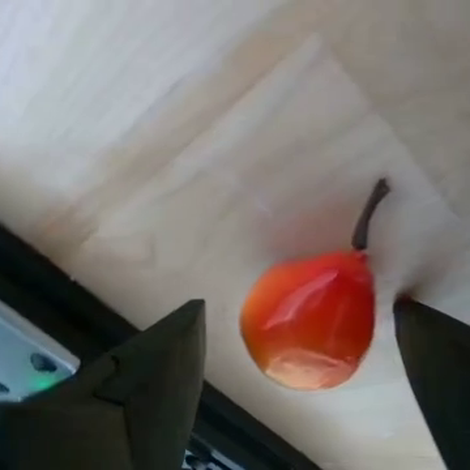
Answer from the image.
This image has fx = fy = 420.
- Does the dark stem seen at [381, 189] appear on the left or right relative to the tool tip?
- right
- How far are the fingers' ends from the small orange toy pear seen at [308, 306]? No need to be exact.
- 2 cm
